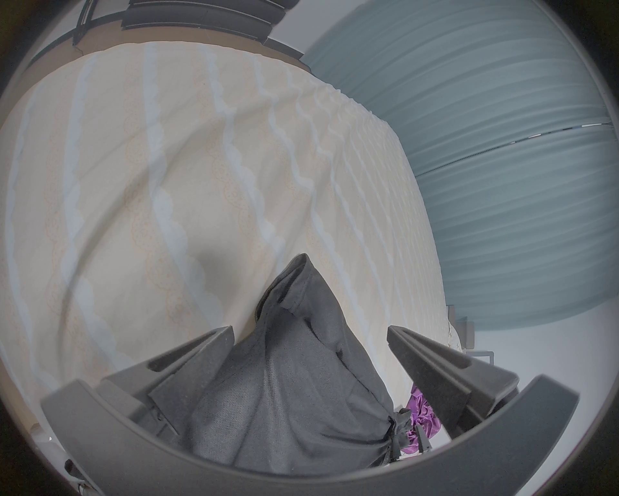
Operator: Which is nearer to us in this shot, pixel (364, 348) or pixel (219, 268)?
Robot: Pixel (219, 268) is the nearer one.
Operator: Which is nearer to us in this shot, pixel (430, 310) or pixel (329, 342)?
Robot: Pixel (329, 342) is the nearer one.
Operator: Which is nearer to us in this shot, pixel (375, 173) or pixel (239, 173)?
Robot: Pixel (239, 173) is the nearer one.
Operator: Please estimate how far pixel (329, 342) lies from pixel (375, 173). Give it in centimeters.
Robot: Close to 38.3 cm.
